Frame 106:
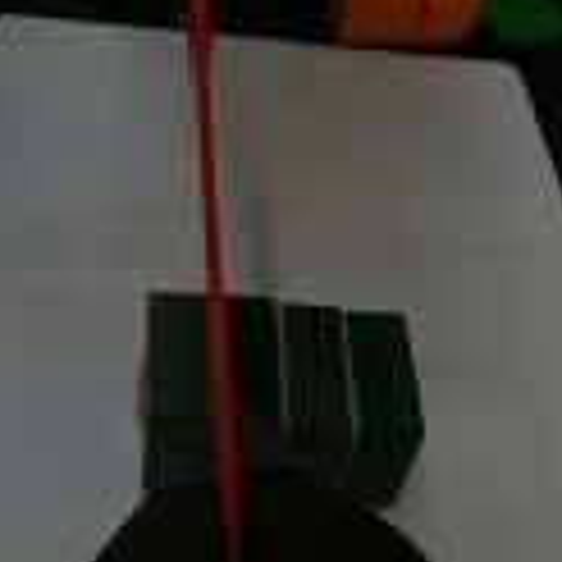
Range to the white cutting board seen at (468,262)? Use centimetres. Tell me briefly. The depth is 31.3cm.
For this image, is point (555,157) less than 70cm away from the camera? Yep
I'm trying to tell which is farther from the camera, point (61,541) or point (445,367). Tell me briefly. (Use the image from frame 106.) That's point (445,367).
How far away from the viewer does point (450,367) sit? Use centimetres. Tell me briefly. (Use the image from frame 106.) I'd say 28.0cm.
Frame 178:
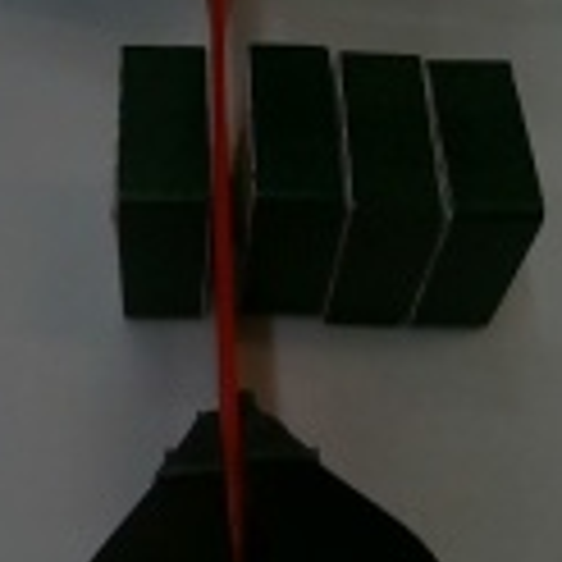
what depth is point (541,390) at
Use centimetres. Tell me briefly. I'd estimate 17.6cm.
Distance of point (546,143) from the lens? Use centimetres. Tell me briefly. Maybe 20.9cm.
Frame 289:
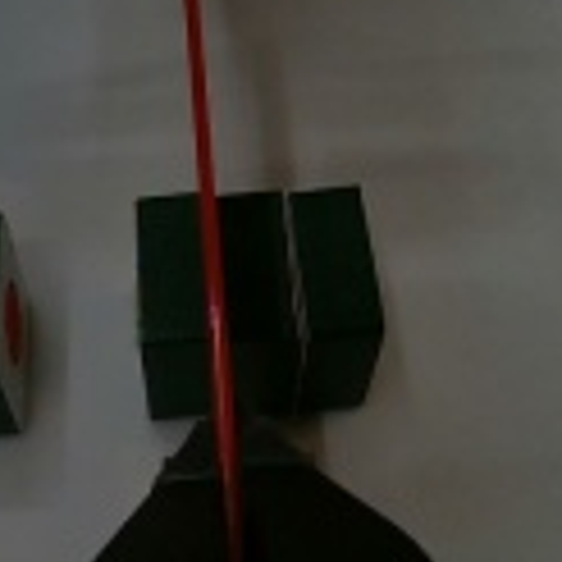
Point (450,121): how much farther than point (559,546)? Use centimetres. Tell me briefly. That's about 5.7cm.
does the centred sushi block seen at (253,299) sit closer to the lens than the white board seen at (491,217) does Yep
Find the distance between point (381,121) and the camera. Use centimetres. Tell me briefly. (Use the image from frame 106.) I'd say 35.1cm.
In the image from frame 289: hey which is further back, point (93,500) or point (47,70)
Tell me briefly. I think point (47,70).
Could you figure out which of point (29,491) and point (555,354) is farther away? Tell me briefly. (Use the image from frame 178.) Point (555,354) is more distant.
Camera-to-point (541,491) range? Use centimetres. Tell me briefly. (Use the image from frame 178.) Somewhere near 16.5cm.
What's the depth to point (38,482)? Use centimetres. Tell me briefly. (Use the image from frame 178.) Estimated at 14.6cm.
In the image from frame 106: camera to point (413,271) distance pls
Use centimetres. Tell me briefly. About 30.3cm from the camera.
